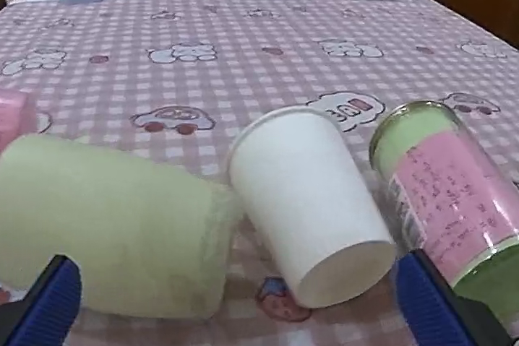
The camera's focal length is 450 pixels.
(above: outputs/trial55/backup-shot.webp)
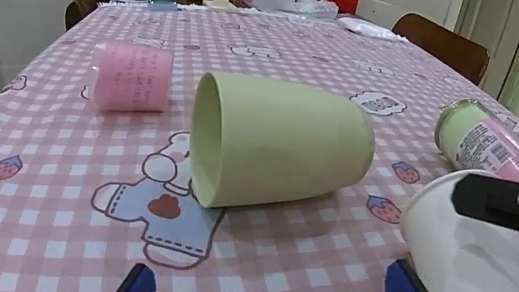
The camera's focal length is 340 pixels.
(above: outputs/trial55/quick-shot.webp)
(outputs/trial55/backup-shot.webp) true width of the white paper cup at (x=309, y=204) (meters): 0.059
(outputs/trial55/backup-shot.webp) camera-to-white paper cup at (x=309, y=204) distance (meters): 0.200
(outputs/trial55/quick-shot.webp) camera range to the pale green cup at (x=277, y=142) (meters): 0.172
